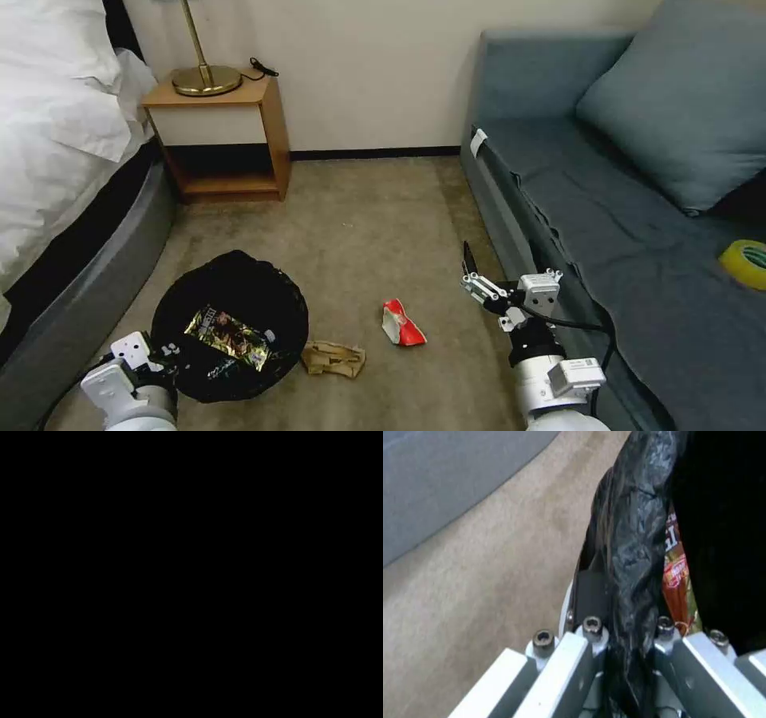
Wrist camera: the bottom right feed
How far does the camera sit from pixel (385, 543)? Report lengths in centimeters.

47.7cm.

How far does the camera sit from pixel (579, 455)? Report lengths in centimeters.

72.5cm.

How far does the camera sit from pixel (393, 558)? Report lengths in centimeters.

50.6cm.

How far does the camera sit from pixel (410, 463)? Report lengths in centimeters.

44.4cm.

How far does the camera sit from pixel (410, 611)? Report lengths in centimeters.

47.2cm.

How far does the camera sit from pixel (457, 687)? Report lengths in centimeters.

42.4cm.

